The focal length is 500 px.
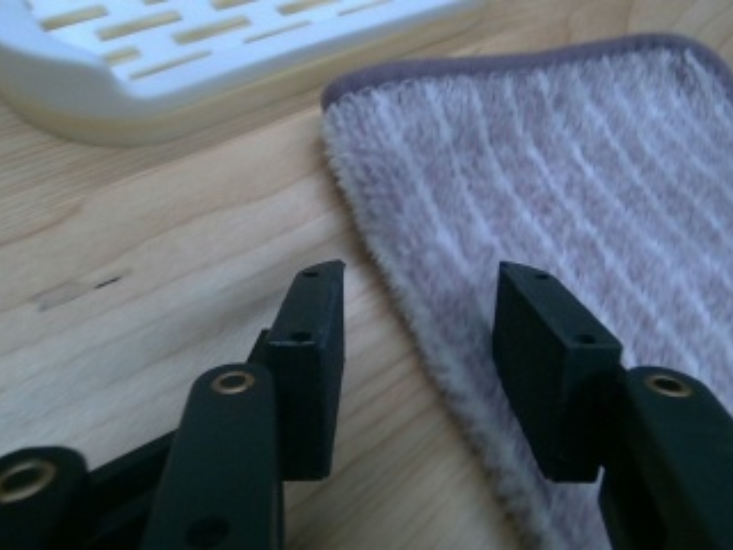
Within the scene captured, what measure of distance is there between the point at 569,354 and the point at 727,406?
0.067 metres

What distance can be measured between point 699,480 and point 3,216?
13.6 centimetres

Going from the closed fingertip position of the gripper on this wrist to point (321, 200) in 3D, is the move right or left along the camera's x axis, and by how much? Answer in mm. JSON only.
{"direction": "left", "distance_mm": 23}

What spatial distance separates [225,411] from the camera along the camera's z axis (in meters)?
0.062

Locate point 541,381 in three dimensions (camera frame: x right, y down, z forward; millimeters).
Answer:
(27, 16, 76)

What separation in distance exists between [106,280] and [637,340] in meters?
0.119

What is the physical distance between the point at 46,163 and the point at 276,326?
85mm

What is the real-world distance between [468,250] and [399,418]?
41mm

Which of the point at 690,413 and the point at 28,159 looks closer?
the point at 690,413

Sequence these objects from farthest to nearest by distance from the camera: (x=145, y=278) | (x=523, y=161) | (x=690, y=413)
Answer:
(x=523, y=161)
(x=145, y=278)
(x=690, y=413)

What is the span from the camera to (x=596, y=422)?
0.072m

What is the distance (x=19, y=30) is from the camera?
10.4 cm

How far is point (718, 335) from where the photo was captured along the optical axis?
0.116m

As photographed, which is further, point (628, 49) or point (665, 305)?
point (628, 49)

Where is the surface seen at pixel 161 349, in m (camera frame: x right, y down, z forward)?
(-0.043, 0.016, 0.104)

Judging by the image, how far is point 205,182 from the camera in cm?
12.6

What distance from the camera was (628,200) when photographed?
0.436 ft

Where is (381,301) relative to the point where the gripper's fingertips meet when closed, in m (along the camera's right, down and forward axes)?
(-0.008, -0.001, 0.006)

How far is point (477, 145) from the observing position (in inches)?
5.10

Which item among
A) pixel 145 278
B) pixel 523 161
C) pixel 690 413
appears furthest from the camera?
pixel 523 161

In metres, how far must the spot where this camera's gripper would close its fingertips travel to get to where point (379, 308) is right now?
0.010

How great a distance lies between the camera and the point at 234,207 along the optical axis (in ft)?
0.408

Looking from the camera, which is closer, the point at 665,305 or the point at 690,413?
the point at 690,413

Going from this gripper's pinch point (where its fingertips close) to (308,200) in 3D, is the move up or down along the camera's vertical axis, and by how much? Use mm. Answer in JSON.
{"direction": "up", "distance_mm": 27}

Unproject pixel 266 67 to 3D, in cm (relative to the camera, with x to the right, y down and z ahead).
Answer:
(-2.6, -5.4, 13.0)

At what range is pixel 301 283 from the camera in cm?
8.9

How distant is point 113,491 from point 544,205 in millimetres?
110
